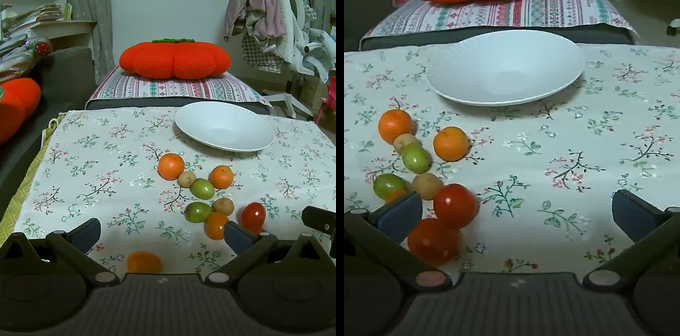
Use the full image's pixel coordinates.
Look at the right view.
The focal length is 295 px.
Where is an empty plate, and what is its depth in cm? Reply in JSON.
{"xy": [505, 69], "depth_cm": 44.0}
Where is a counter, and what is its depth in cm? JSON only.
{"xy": [677, 132], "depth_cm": 30.9}
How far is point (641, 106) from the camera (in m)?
0.356
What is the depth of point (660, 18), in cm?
150.2
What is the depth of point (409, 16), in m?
0.566
